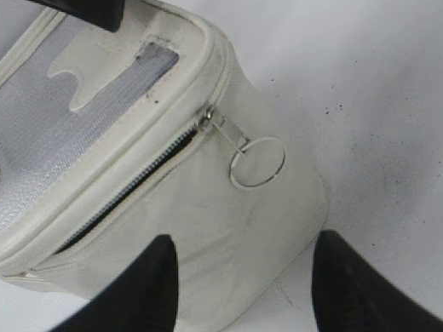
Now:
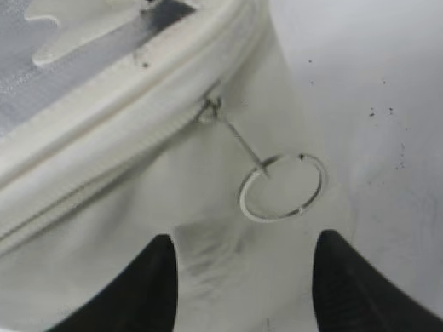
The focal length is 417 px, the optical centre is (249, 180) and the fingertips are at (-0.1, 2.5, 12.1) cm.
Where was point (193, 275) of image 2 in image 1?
[220, 245]
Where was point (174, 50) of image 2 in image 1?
[173, 88]
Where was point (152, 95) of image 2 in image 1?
[164, 118]
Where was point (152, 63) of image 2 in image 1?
[160, 99]
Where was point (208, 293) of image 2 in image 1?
[232, 257]
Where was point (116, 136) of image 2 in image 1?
[147, 148]
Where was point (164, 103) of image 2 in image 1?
[173, 122]
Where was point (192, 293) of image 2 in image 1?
[220, 259]
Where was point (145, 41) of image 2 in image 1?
[151, 84]
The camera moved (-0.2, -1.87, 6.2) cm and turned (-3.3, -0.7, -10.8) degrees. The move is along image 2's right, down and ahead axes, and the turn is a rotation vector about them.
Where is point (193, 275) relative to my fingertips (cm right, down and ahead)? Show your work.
Same point in image 1: (220, 245)
Lens distortion: small
Without the rotation = (220, 245) rotated by (3.3, 0.7, 10.8) degrees = (216, 215)
Disparity in y = 215 − 275 = -60 px
Pixels from centre = 215 − 180 = 35 px
Depth = (focal length × move down − pixels from centre × move ahead) / disparity = (417 × (-1.87) − 35 × 6.2) / (-60) = (-779.79 − 217) / (-60) = -996.79 / (-60) = 16.6 cm
Right of the camera = (x − centre x) × depth / focal length = (193 − 249) × 16.6 / 417 = -2.2 cm
Down from the camera = (y − centre y) × depth / focal length = (275 − 180) × 16.6 / 417 = 3.8 cm
From the fingertips = (right, down, depth) − fingertips = (-2.2, 3.8, 16.6) − (-0.1, 2.5, 12.1) = (-2.1, 1.3, 4.5) cm
If I closed now, would that point be between the fingertips? no
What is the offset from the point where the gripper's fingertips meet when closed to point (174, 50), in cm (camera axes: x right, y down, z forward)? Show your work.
Same point in image 1: (173, 88)
Lens distortion: small
Without the rotation = (173, 88) rotated by (3.3, 0.7, 10.8) degrees = (198, 50)
Disparity in x = 198 − 174 = 24 px
Pixels from centre = 198 − 249 = -51 px
Depth = (focal length × move right − pixels from centre × move ahead) / disparity = (417 × (-0.2) − (-51) × 6.2) / 24 = (-83.4 − (-316.2)) / 24 = 232.8 / 24 = 9.7 cm
Right of the camera = (x − centre x) × depth / focal length = (174 − 249) × 9.7 / 417 = -1.7 cm
Down from the camera = (y − centre y) × depth / focal length = (50 − 180) × 9.7 / 417 = -3.0 cm
From the fingertips = (right, down, depth) − fingertips = (-1.7, -3.0, 9.7) − (-0.1, 2.5, 12.1) = (-1.6, -5.5, -2.4) cm
If I closed now, would that point be between the fingertips? no
